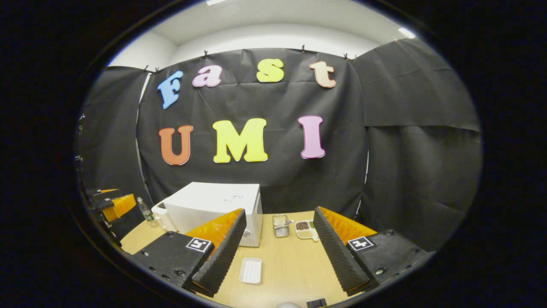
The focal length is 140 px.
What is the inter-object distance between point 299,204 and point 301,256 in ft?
1.627

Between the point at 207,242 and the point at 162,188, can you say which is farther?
the point at 162,188

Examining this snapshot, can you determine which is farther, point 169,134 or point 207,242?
point 169,134

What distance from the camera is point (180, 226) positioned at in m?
0.434

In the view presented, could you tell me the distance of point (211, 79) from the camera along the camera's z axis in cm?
74.2

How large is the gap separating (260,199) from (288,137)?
449mm

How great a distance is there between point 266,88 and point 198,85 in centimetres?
49.2

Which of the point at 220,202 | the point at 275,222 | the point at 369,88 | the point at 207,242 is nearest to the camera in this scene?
the point at 207,242

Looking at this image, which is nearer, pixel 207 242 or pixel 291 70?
pixel 207 242

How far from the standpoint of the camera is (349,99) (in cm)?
80.4

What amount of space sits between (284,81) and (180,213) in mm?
1030

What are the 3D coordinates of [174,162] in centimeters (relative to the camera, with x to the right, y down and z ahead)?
(-71.5, 3.9, 77.3)

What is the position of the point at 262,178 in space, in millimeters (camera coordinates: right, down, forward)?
(-80, 150, 863)

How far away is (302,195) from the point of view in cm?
88.3

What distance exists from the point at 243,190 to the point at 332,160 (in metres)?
0.600

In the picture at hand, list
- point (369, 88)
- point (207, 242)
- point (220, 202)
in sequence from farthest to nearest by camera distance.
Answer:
point (369, 88), point (220, 202), point (207, 242)

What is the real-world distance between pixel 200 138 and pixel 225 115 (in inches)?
9.25

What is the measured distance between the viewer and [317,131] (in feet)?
2.705

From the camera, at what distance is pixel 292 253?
16.86 inches

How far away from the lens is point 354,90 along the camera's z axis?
79.6 cm

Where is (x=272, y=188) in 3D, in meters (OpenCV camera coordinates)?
(-0.017, 0.229, 0.871)

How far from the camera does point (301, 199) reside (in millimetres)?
886

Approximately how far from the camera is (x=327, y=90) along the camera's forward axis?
0.805m
